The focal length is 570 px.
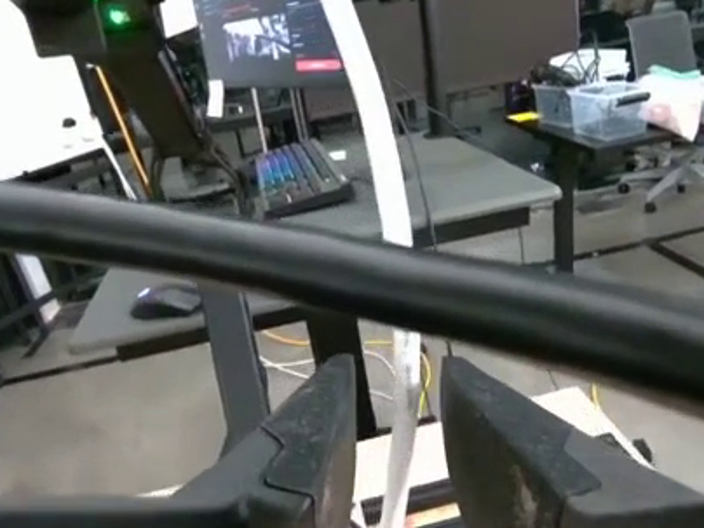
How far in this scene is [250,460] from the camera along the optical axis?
65 millimetres

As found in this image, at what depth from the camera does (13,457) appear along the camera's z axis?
2040mm

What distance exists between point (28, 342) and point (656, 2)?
4012mm

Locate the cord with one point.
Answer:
(399, 385)

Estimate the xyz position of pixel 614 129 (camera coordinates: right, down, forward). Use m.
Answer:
(0.908, -0.464, 1.961)

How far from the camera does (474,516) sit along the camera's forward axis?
8.4 centimetres

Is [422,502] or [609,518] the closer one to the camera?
[609,518]

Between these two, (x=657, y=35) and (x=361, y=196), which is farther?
(x=657, y=35)

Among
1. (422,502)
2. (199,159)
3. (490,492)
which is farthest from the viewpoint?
(422,502)

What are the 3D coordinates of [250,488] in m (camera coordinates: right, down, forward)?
(-0.011, 0.024, 0.058)

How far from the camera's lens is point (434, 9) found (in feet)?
3.992

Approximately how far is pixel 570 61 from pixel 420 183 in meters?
1.567

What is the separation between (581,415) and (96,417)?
2.020 meters

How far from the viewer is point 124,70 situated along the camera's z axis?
37.3cm

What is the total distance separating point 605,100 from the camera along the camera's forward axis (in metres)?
1.927

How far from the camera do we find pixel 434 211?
860mm

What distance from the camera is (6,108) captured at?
7.984 ft

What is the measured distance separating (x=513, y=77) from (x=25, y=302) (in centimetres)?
277.0
